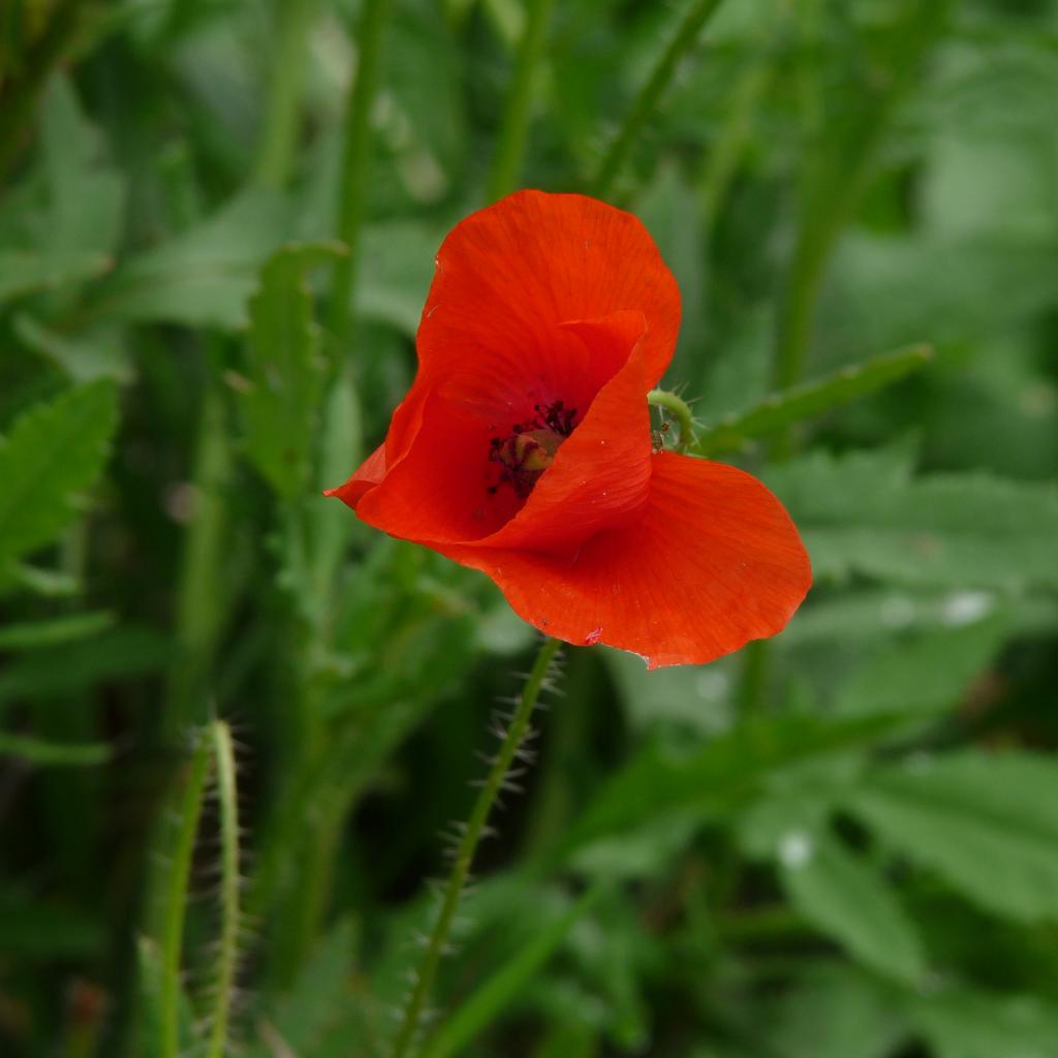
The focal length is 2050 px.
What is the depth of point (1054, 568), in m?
0.33
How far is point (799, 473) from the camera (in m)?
0.34
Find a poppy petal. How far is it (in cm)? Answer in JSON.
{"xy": [665, 570], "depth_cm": 22.3}
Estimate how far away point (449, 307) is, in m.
0.23
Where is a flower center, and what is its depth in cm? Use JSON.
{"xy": [531, 446], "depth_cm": 24.1}
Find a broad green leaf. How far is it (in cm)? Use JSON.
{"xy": [713, 770], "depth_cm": 33.2}
